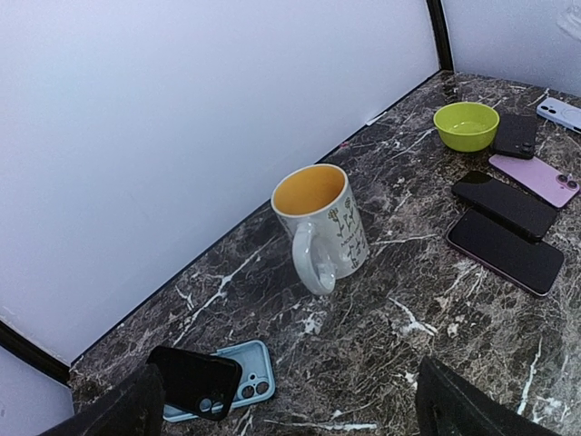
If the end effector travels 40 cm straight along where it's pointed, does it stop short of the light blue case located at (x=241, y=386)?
No
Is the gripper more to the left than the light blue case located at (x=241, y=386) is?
No
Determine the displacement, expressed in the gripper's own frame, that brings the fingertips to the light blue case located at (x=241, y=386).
5.0 cm to the left, 21.3 cm down and 14.9 cm forward
